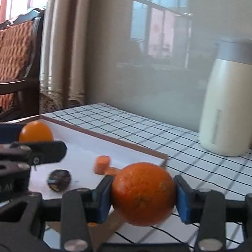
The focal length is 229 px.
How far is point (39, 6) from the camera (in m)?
1.03
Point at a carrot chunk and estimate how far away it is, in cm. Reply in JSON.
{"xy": [102, 164], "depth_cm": 38.4}
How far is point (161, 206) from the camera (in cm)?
11.8
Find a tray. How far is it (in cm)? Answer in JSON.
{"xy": [118, 146], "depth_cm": 42.9}
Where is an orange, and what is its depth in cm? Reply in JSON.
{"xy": [143, 193], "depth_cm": 11.7}
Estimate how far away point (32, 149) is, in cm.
15.1
